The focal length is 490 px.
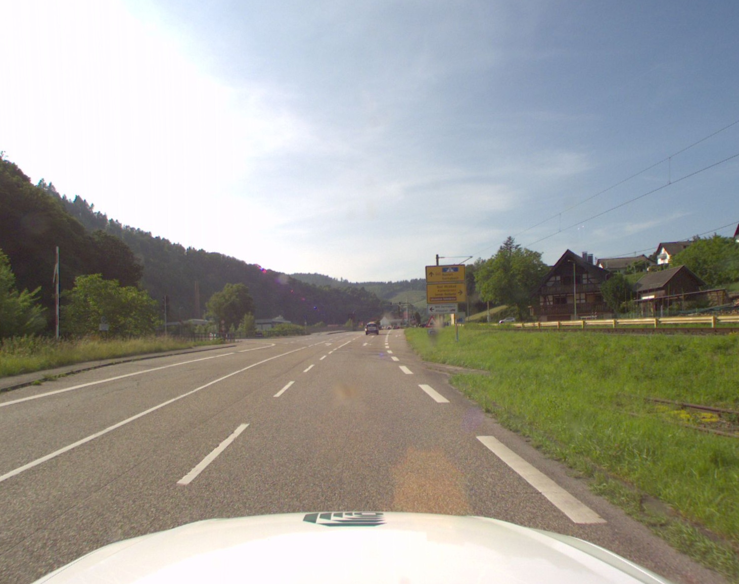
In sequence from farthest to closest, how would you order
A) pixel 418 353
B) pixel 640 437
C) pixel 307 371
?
pixel 418 353 > pixel 307 371 > pixel 640 437

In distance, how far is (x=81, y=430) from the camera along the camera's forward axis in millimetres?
6544

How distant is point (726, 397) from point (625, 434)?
521 centimetres

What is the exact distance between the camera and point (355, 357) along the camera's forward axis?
2102 centimetres

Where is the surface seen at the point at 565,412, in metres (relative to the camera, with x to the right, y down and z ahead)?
(2.77, 1.72, 7.12)

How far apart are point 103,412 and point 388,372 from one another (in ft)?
28.4

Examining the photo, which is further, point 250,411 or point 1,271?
point 1,271

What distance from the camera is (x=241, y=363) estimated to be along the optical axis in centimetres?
1792

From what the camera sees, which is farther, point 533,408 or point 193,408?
point 193,408

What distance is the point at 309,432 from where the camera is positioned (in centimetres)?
654

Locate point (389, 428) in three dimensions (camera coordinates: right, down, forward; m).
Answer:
(0.27, 1.90, 6.81)

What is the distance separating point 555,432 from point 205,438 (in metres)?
4.41

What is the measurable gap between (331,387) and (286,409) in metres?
3.13

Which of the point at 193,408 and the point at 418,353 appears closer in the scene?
the point at 193,408

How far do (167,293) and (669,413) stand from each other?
29.8 meters

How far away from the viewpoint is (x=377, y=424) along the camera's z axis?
23.3ft

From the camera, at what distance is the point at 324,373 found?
14566 mm

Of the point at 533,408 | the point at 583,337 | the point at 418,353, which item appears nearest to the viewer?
the point at 533,408

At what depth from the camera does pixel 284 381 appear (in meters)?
12.4

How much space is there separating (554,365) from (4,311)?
29.7m

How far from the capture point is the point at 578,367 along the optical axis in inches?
547

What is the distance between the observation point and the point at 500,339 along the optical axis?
73.3 feet

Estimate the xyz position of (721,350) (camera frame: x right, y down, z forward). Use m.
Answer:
(7.63, 1.29, 11.21)
